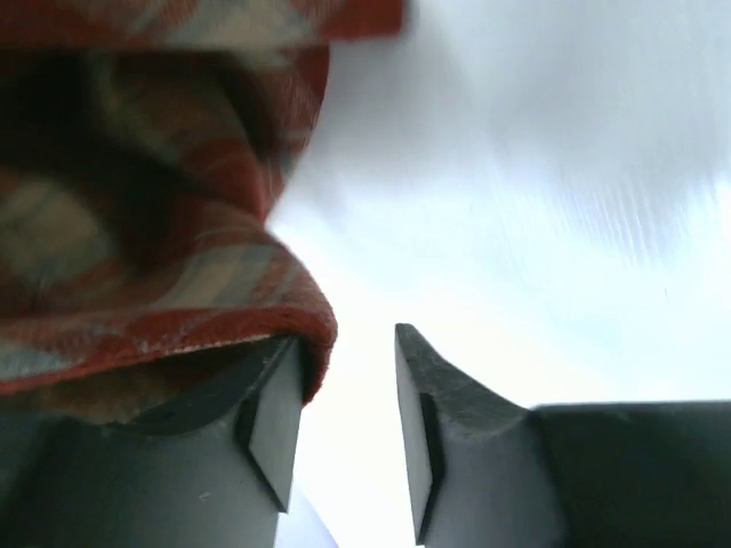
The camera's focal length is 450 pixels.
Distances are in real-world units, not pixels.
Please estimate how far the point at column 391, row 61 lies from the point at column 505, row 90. roughly 5.7 cm
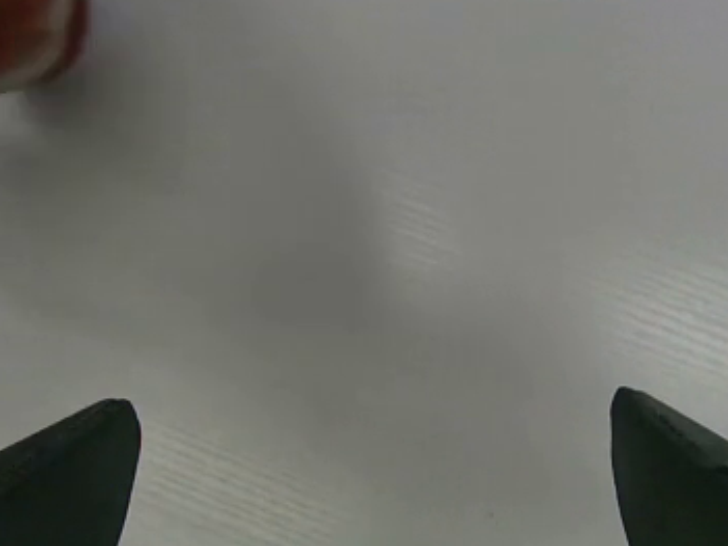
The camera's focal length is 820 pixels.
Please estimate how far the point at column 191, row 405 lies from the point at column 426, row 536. roughly 13.2 cm
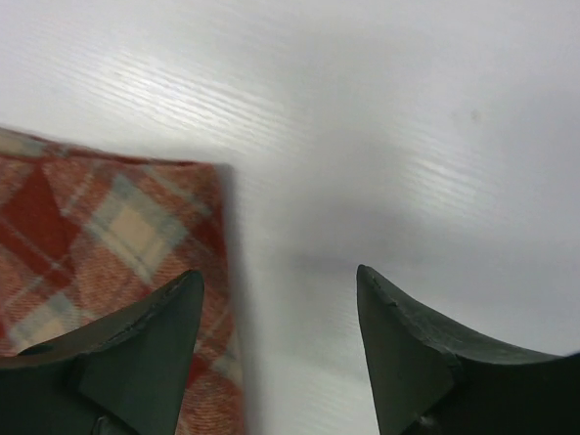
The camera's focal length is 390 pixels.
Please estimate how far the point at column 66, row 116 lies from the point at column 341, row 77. roughly 13.9 cm
